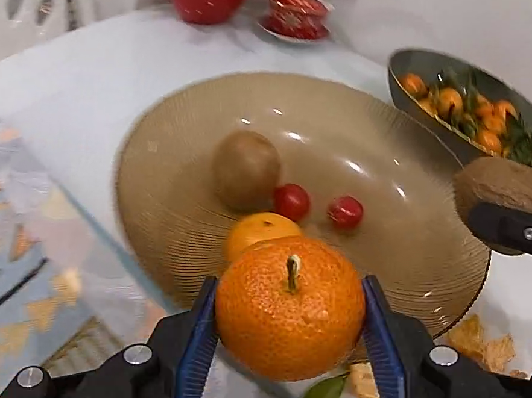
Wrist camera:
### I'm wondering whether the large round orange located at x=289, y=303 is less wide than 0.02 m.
no

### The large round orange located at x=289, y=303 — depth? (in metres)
0.095 m

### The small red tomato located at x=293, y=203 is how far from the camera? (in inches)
11.7 in

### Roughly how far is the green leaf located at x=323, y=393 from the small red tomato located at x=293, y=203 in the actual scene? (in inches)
5.8 in

